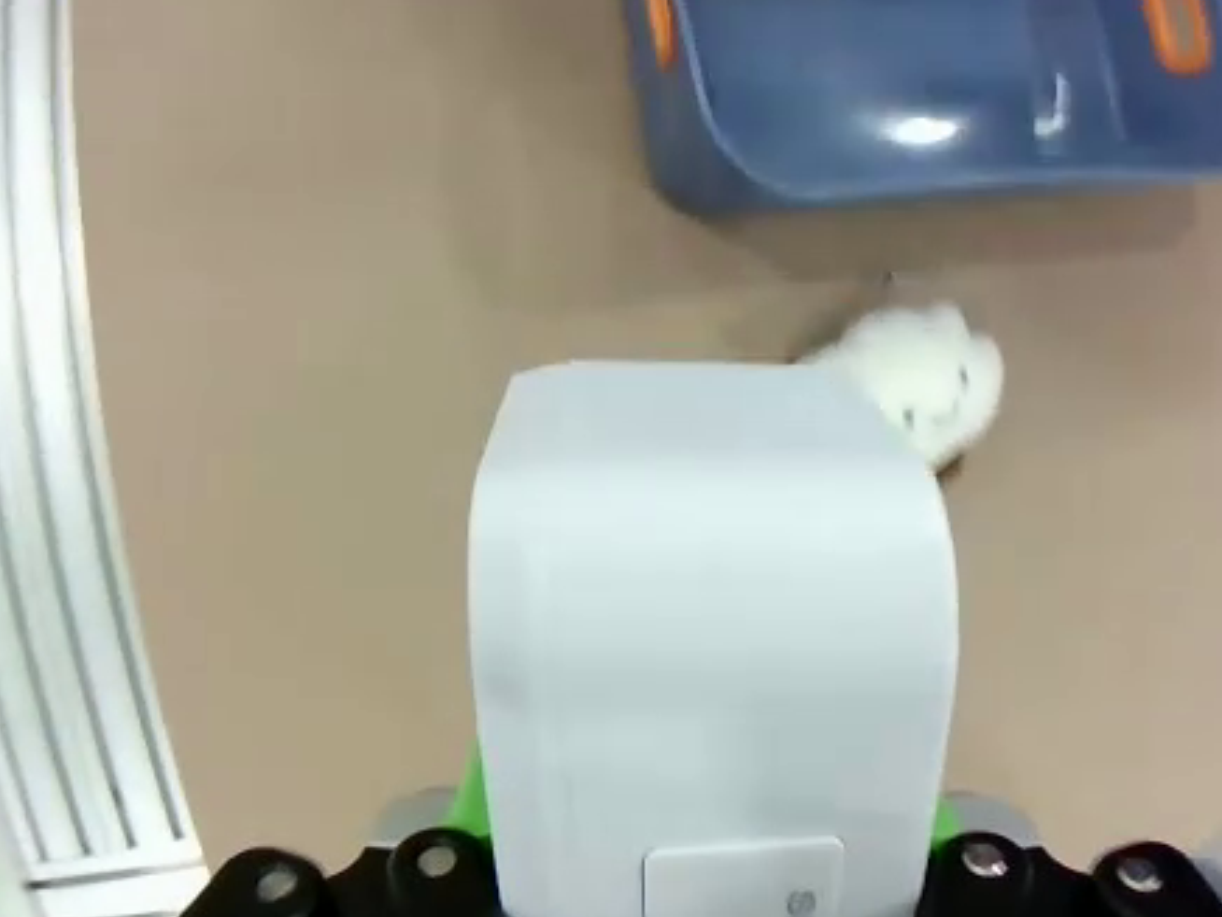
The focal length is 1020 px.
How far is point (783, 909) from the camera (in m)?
0.10
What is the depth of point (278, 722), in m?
0.40
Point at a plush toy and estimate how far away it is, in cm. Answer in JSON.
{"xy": [917, 371], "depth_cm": 38.9}
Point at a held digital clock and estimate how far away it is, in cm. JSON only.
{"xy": [716, 654], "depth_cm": 9.2}
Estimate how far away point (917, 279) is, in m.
0.43
